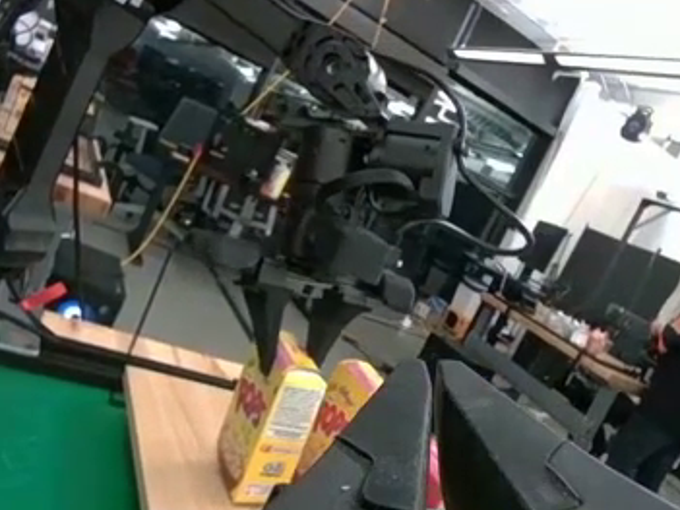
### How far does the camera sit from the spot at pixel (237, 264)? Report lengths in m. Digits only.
0.473

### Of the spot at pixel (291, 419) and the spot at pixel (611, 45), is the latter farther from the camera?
yes

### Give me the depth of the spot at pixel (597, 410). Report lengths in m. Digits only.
3.039

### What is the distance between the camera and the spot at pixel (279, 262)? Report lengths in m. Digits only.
0.497

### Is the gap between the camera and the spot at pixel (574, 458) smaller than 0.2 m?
yes

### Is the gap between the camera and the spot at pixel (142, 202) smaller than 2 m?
no

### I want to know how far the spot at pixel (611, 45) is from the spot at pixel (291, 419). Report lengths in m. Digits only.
4.769

